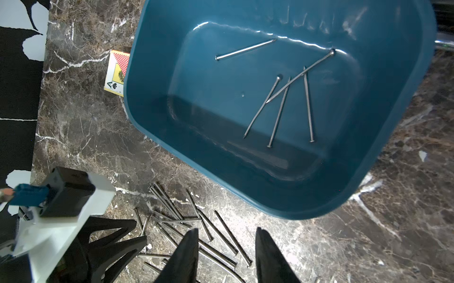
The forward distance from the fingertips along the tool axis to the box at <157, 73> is 16.7 cm.
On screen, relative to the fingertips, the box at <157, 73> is higher.
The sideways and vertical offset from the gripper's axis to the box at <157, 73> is 9.2 cm left and 7.3 cm up.
